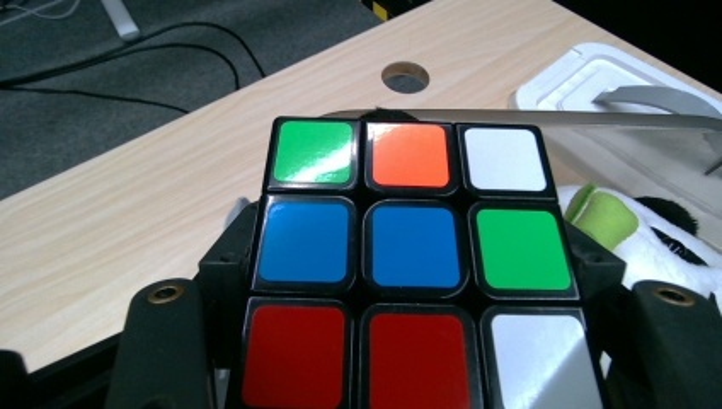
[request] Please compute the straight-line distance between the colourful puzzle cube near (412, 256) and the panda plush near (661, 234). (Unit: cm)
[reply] ~16.5cm
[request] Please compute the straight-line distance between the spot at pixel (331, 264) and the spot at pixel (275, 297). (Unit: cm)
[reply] ~1.2cm
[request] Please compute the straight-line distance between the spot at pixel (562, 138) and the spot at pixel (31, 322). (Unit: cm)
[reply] ~34.6cm
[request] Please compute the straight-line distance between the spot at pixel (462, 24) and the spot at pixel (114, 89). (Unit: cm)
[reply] ~124.9cm
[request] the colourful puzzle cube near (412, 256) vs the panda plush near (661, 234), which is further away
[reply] the panda plush
